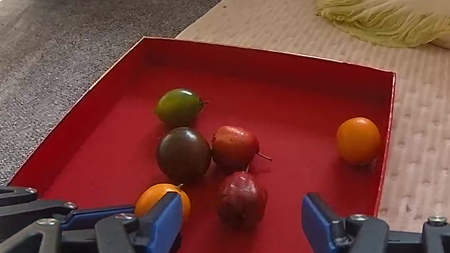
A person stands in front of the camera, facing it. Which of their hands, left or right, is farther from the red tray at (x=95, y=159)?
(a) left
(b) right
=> a
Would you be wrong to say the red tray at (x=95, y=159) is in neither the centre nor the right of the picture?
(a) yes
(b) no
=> b
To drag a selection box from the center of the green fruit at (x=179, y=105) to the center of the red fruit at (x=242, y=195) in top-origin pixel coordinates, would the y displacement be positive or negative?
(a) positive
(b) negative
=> a
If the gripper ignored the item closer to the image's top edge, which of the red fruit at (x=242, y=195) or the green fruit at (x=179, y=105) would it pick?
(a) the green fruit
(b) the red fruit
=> b
